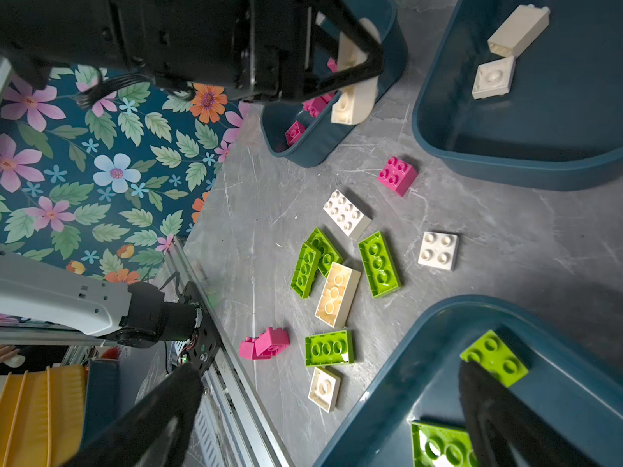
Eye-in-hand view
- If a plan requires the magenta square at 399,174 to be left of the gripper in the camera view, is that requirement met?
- No
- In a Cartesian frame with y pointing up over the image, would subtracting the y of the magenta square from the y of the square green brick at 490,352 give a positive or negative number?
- Negative
